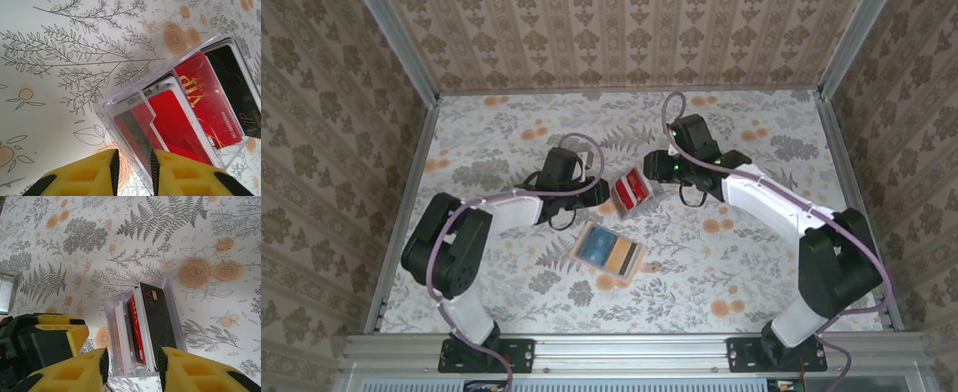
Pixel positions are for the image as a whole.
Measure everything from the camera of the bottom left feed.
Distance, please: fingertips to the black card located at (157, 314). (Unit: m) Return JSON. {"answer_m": 0.088}
